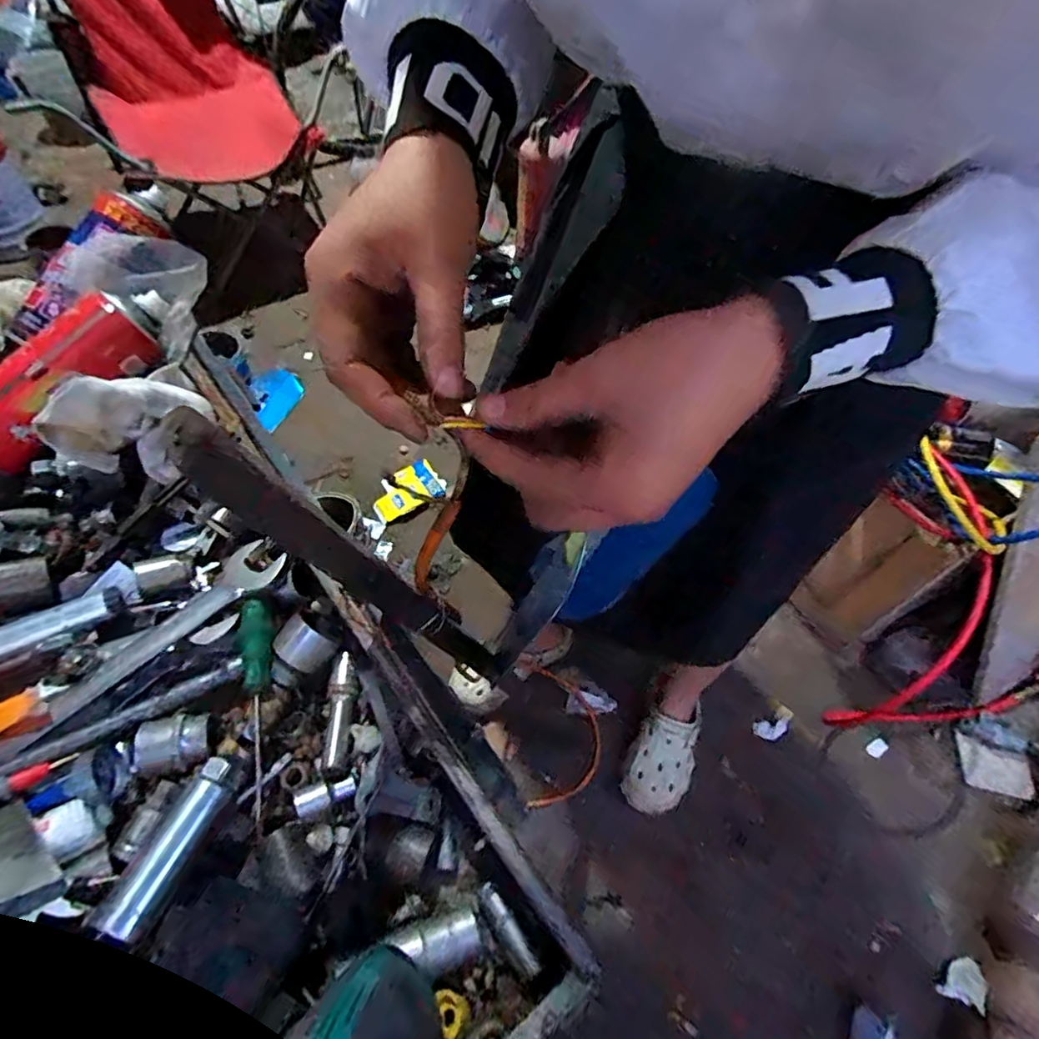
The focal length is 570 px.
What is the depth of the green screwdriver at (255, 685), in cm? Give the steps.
Opposite edges: (270, 608), (256, 832)
Actual size across the view ≈ 14.5 cm
Apparent size = √((270 − 256)² + (832 − 608)²) = 224 px
Depth = focal length × actual size ÷ apparent size = 570 × 14.5 ÷ 224 = 36.9 cm
